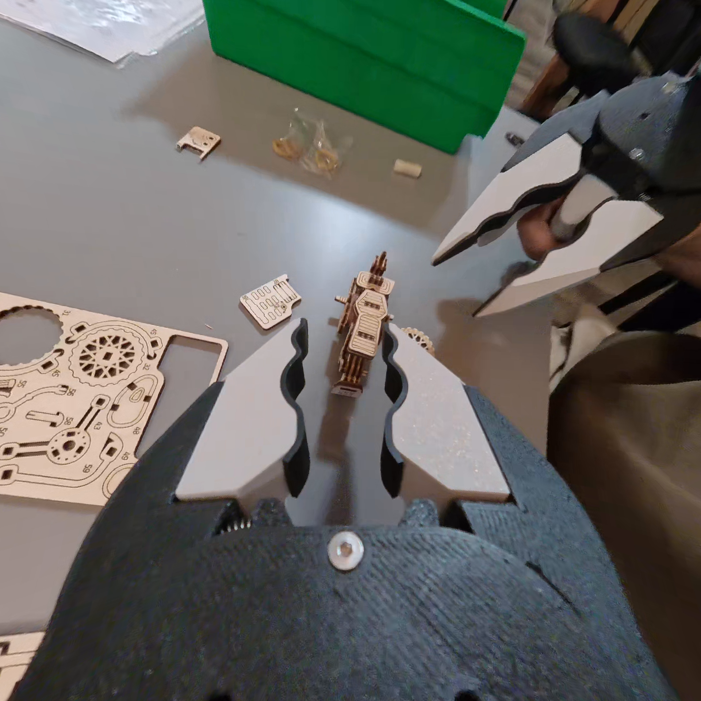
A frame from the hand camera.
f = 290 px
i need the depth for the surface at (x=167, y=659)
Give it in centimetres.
Its depth is about 3.9 cm.
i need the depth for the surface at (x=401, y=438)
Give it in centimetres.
Its depth is about 7.5 cm.
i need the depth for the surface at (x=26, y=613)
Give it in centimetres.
Its depth is about 11.4 cm.
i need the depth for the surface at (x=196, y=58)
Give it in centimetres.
Its depth is about 28.1 cm.
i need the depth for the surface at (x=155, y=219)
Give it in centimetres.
Its depth is about 19.9 cm.
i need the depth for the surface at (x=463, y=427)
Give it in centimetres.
Its depth is about 7.8 cm.
